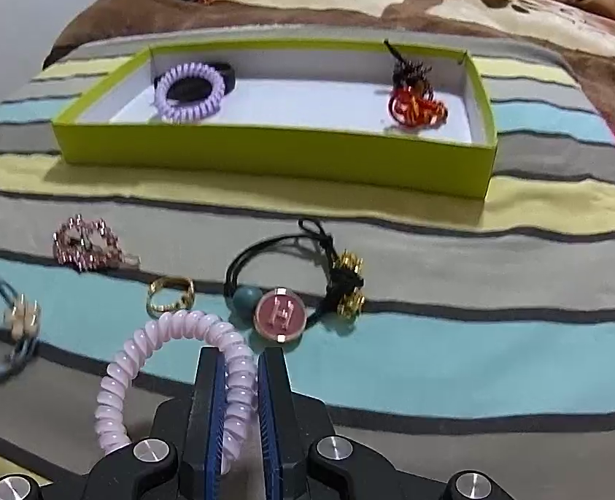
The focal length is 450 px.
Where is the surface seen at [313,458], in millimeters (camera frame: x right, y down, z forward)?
(2, 37, 73)

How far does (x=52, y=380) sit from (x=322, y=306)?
0.12 m

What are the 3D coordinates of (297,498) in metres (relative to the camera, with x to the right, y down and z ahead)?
(0.000, 0.042, 0.068)

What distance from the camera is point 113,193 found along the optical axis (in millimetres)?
250

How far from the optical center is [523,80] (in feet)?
1.12

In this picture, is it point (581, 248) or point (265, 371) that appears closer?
point (265, 371)

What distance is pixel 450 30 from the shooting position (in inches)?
24.46

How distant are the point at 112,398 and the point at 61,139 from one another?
0.22 m

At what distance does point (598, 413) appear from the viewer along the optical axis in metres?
0.14

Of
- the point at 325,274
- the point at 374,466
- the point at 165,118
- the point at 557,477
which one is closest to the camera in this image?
the point at 374,466

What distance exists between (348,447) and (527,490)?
9.4cm

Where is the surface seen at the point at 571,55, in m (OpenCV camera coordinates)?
(0.420, -0.292, 0.559)

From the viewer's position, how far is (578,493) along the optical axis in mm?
118

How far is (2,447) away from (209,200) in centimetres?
16.2

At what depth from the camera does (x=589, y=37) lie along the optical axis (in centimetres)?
60.8

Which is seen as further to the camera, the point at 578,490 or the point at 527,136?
the point at 527,136

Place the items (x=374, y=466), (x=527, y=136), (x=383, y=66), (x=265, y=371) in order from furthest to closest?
(x=383, y=66) → (x=527, y=136) → (x=265, y=371) → (x=374, y=466)

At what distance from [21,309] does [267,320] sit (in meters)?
0.12

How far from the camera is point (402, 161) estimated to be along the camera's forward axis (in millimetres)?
226

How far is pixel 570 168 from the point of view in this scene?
245 mm

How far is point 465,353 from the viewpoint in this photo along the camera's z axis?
16.6 cm

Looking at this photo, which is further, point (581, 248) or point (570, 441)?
point (581, 248)

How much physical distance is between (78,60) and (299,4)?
464 mm
